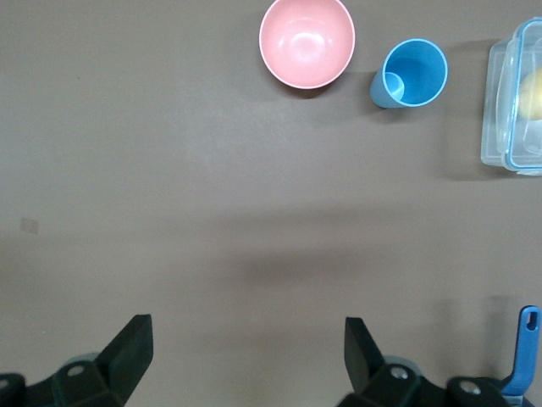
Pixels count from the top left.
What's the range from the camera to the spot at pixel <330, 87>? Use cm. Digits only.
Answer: 51.9
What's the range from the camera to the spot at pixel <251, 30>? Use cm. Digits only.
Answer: 50.7
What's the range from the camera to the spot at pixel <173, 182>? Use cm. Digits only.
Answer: 54.0
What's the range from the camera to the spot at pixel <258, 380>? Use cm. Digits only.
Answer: 59.1
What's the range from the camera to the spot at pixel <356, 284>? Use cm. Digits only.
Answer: 56.5
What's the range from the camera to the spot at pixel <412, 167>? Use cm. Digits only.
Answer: 53.7
